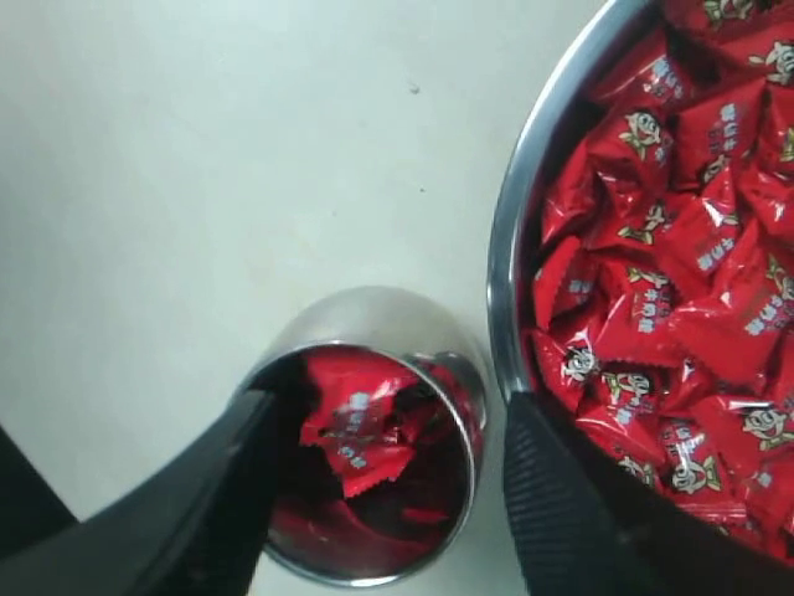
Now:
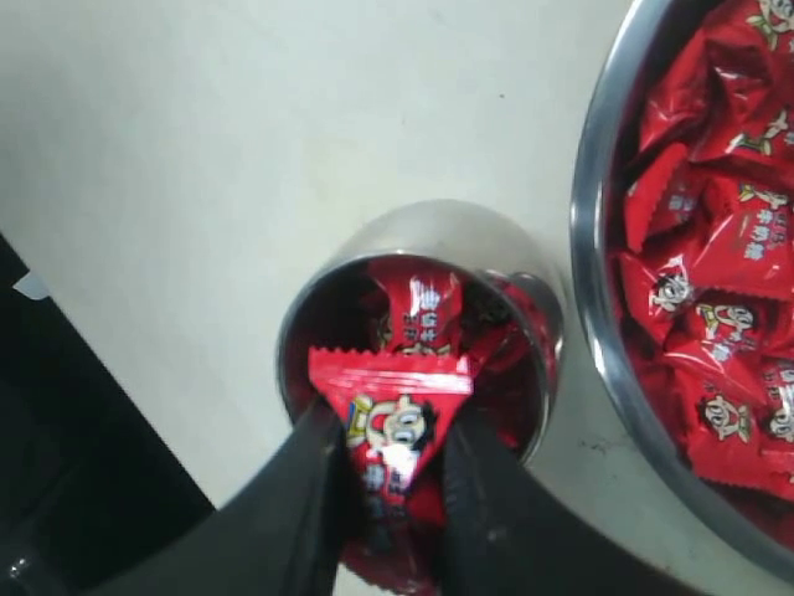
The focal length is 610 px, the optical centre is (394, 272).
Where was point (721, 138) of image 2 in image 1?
[610, 230]
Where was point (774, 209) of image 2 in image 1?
[658, 288]
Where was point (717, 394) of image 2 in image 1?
[624, 454]
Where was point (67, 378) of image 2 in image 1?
out of view
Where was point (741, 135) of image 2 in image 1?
[626, 228]
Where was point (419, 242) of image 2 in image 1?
[352, 332]
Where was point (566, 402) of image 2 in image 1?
[494, 470]
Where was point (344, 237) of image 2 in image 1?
[280, 321]
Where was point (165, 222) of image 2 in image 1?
[99, 313]
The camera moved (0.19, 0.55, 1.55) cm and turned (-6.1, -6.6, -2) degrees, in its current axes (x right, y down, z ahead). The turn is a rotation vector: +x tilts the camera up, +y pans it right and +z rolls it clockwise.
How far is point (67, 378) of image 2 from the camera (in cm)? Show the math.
Same point in image 1: out of view, so can't triangulate
Depth by eye: about 38.5 cm
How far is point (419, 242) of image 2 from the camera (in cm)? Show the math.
Same point in image 1: (352, 332)
Lens distortion: small
Corrected for the turn = (352, 332) rotated by (6.1, 6.6, 2) degrees = (422, 267)
Shift in y = 267 - 242 = 25 px
Pixels from centre = 267 - 272 = -5 px
Depth = (focal length * move down - pixels from centre * move ahead) / shift = (610 * 0.55 - (-5) * 1.55) / 25 = (335.5 - (-7.75)) / 25 = 343.25 / 25 = 13.7 cm
